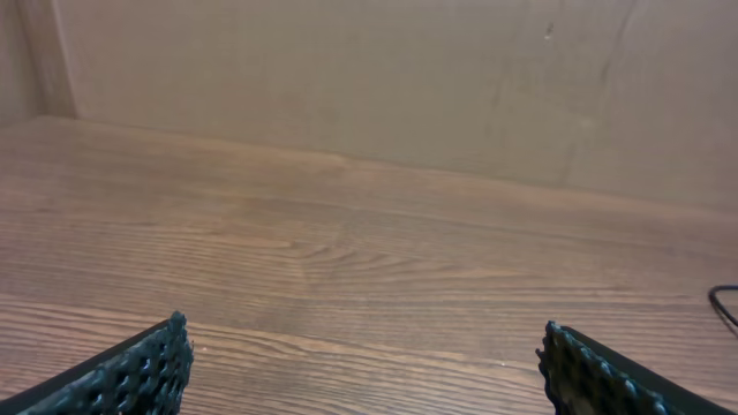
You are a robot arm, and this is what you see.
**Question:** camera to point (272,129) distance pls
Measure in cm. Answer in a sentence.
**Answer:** It's roughly 60.6cm from the lens.

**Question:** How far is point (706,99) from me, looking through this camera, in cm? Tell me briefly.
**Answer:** Close to 55.9cm.

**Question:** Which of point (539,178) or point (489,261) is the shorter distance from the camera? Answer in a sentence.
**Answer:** Point (489,261) is closest.

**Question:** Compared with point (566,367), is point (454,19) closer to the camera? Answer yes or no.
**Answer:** no

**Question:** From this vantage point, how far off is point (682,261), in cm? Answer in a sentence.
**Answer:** That's 47.1cm.

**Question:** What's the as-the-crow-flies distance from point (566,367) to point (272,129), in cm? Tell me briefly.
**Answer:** roughly 58.2cm

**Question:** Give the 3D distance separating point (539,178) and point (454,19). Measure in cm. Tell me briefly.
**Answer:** Just about 29.1cm.

